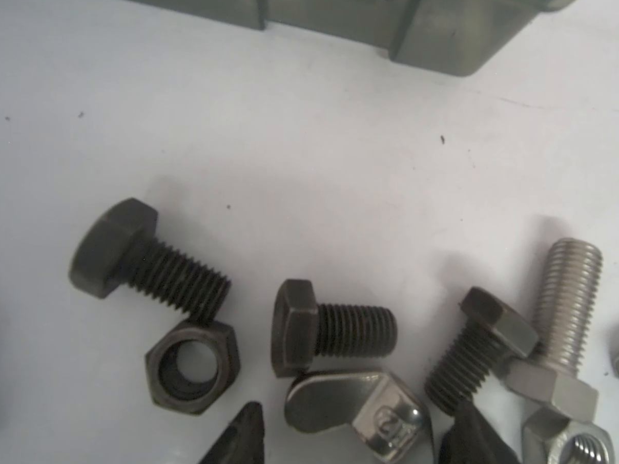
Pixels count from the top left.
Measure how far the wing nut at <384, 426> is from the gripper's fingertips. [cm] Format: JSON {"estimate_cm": 0.7}
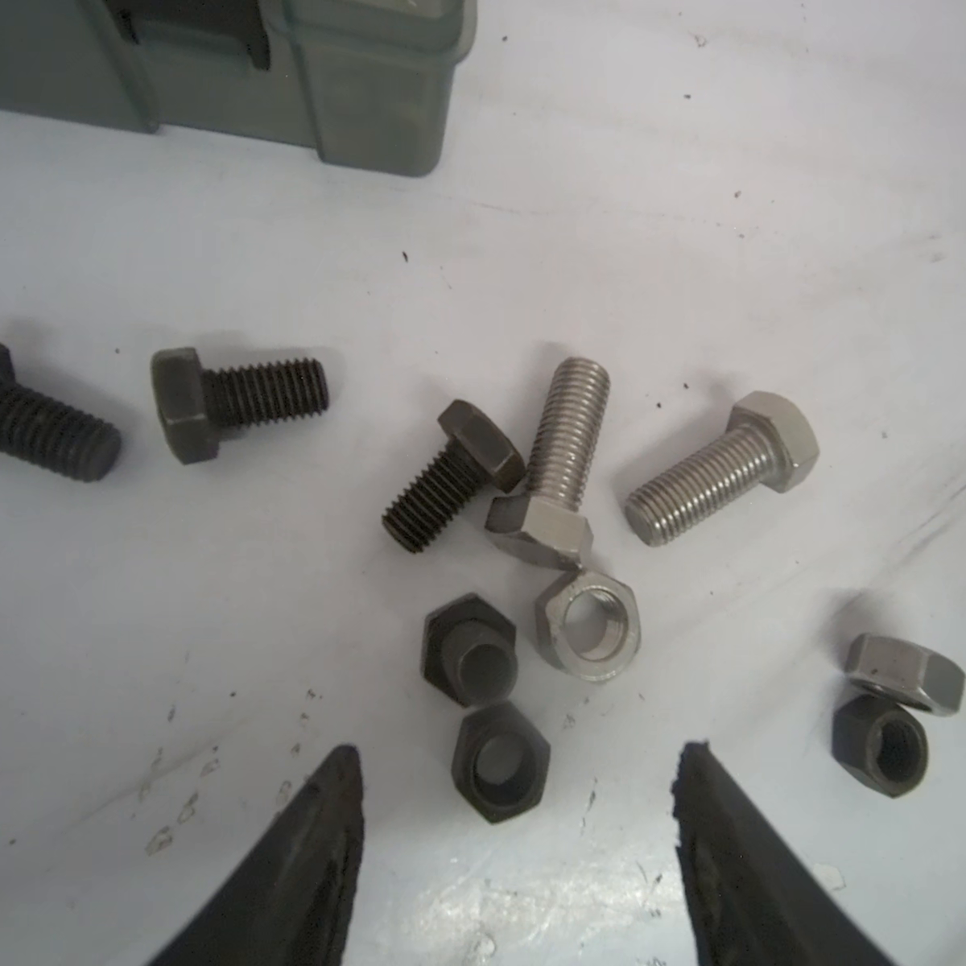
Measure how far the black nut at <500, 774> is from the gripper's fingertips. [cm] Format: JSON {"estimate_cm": 4.0}
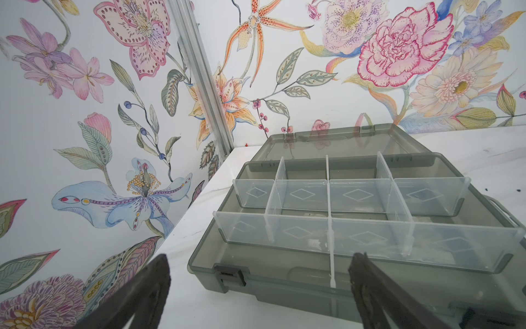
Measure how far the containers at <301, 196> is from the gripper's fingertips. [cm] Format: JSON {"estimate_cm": 18.8}
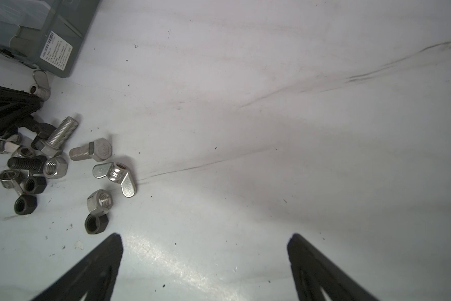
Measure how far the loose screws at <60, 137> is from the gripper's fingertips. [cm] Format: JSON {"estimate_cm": 23.1}
